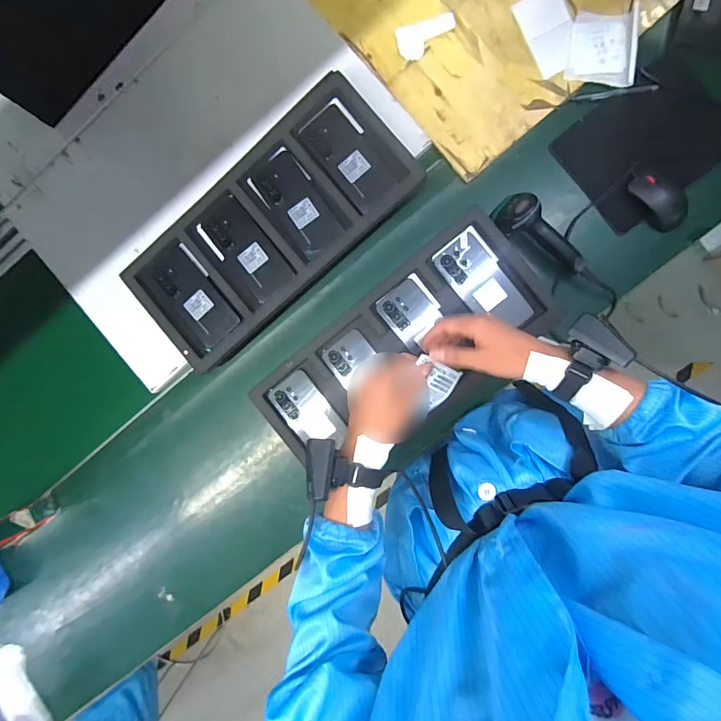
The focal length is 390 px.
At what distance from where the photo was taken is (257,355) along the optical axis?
75.7 cm

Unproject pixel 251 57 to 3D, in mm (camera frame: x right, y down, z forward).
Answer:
(-201, -559, 728)

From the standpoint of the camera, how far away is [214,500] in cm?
78.7

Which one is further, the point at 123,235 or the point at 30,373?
the point at 30,373

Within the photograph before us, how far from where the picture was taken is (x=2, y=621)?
2.763 feet

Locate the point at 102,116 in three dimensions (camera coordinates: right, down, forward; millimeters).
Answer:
(-488, -463, 747)

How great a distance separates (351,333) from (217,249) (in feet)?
0.860

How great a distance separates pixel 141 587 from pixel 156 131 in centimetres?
90.1

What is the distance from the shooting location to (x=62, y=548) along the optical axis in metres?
0.834

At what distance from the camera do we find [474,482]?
477 millimetres

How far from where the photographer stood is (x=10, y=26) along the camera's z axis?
0.607 meters

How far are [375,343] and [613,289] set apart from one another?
42.7 cm

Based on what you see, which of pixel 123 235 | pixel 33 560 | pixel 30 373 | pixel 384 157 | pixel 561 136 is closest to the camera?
pixel 384 157

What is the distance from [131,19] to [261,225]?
47.5 cm

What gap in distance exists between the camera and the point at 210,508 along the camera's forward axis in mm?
789

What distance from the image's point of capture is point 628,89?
0.667 metres

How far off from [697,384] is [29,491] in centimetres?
227.3

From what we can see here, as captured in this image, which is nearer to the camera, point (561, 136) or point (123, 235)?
point (561, 136)

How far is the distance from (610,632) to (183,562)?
0.794m

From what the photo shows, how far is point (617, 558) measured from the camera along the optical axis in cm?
28.1

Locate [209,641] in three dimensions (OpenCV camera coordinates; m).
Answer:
(-0.603, 1.123, 1.578)

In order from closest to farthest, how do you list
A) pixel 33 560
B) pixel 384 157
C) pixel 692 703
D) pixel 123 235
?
pixel 692 703, pixel 384 157, pixel 123 235, pixel 33 560

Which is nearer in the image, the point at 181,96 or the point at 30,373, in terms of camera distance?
the point at 181,96
